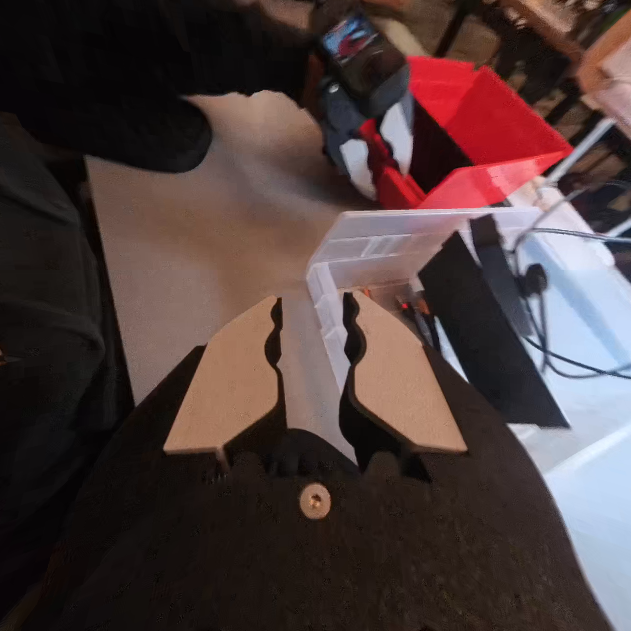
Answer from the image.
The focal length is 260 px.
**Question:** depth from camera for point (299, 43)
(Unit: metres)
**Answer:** 0.26 m

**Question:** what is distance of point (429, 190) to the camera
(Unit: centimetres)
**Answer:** 39 cm

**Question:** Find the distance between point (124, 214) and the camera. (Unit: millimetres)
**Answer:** 272 mm

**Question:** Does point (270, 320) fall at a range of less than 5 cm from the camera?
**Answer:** No

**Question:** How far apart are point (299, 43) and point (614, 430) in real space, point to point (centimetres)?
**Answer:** 46 cm

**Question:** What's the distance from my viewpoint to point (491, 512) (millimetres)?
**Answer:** 51 mm

